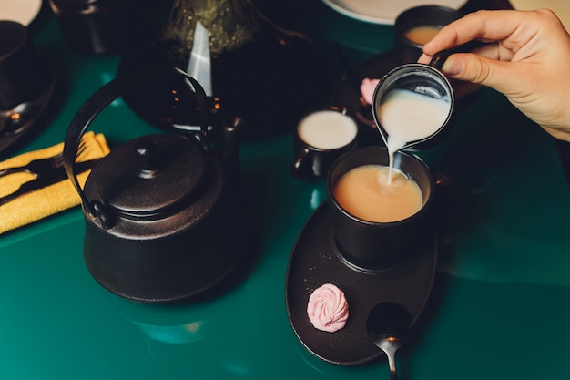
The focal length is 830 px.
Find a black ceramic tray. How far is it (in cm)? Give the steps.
Location: (356, 291)
Opposite edges: (285, 289), (429, 292)
Size in the image = sqrt((429 - 285)**2 + (292 - 289)**2) = 144 px
True size ~ 12.9 cm
Distance from the camera = focal length * true size / size in the image = 830 * 12.9 / 144 = 74.4 cm
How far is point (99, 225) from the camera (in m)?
0.682
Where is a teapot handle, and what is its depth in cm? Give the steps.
Location: (106, 101)
Opposite edges: (64, 161), (182, 70)
Size in the image = sqrt((182 - 64)**2 + (161 - 70)**2) = 149 px
True size ~ 11.6 cm
Distance from the camera = focal length * true size / size in the image = 830 * 11.6 / 149 = 64.6 cm
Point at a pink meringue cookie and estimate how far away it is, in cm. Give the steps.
Location: (328, 308)
Opposite edges: (325, 283), (330, 332)
Size in the image = sqrt((330 - 325)**2 + (332 - 283)**2) = 49 px
True size ~ 4.1 cm
Distance from the camera = focal length * true size / size in the image = 830 * 4.1 / 49 = 69.4 cm
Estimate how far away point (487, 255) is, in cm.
78.0
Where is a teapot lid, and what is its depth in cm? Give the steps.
Location: (150, 174)
Opposite edges: (96, 191), (205, 158)
Size in the image = sqrt((205 - 96)**2 + (191 - 158)**2) = 114 px
True size ~ 9.4 cm
Distance from the camera = focal length * true size / size in the image = 830 * 9.4 / 114 = 68.4 cm
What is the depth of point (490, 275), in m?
0.766
